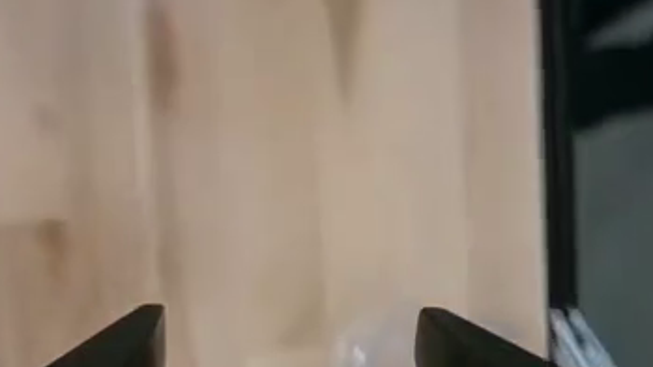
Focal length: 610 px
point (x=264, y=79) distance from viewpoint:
323 mm.
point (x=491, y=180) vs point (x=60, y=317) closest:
Point (x=60, y=317).
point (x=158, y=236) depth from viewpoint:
300 mm.
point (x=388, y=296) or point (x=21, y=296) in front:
Point (x=21, y=296).
